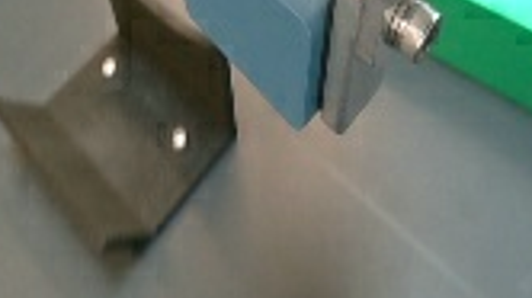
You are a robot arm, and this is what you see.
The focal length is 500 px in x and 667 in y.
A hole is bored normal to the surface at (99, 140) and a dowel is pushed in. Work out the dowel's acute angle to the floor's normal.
roughly 0°
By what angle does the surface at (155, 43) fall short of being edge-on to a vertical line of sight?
roughly 1°
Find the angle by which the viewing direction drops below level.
roughly 56°
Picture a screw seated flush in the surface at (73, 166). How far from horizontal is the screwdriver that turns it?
roughly 40°
